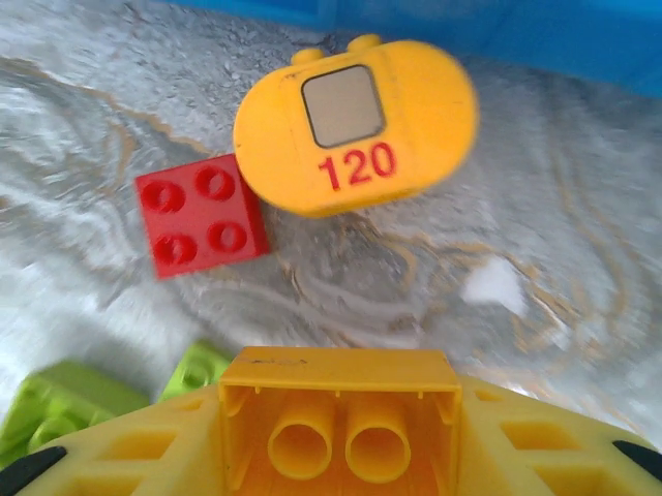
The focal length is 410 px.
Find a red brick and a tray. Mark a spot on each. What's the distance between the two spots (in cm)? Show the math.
Red brick: pixel (202, 217), depth ≈ 11.9 cm
Tray: pixel (538, 37), depth ≈ 9.5 cm
Offset in the image plane ≈ 9.7 cm
Depth offset = 11.9 - 9.5 = 2.4 cm
Total distance = √(offset in the image plane² + depth offset²) = √(9.7² + 2.4²) = 10.0 cm
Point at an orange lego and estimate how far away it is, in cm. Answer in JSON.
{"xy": [341, 399], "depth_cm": 8.3}
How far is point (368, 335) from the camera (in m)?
0.136
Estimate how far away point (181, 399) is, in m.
0.082
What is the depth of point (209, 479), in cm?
7.2
